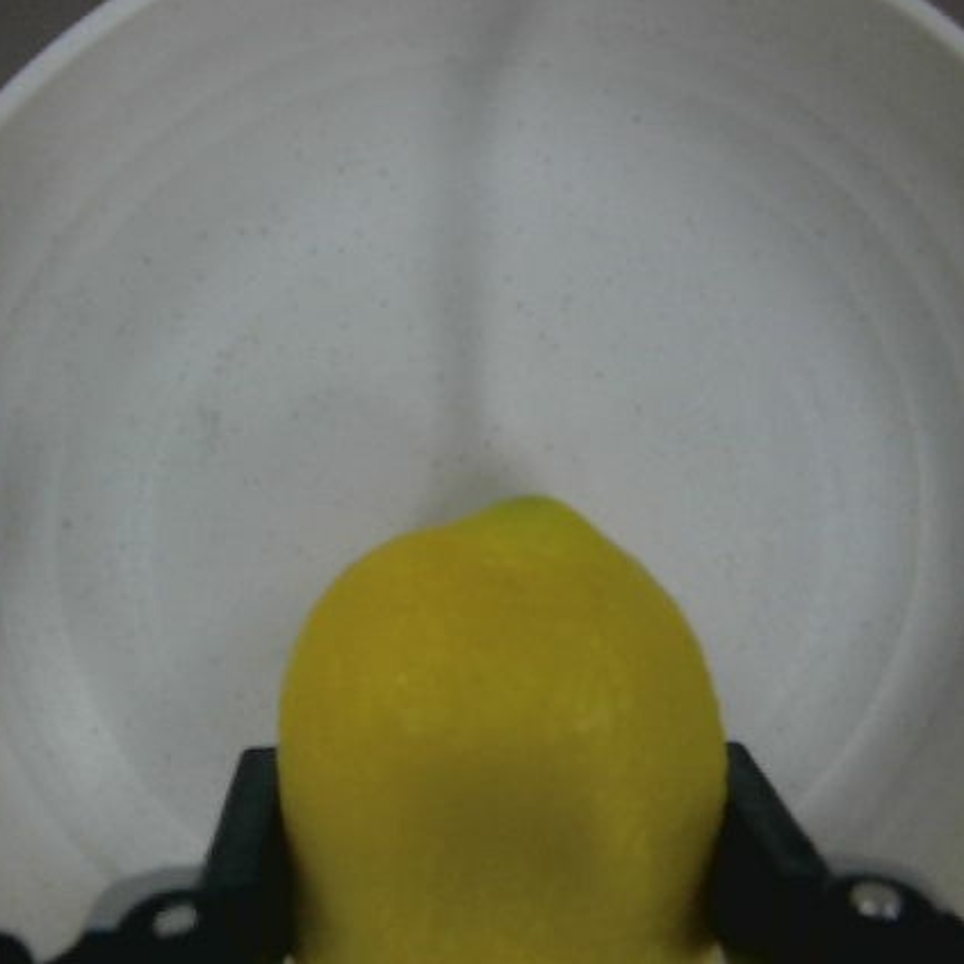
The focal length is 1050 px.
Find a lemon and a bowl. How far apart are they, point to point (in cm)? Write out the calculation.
Lemon: at (502, 753), depth ≈ 12.8 cm
Bowl: at (450, 194), depth ≈ 16.3 cm
Gap in the image plane ≈ 7.5 cm
Depth gap = 16.3 − 12.8 = 3.5 cm
Straight-line distance = √(gap in the image plane² + depth gap²) = √(7.5² + 3.5²) = 8.3 cm
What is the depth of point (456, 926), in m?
0.13
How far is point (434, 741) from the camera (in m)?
0.13
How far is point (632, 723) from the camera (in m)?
0.13
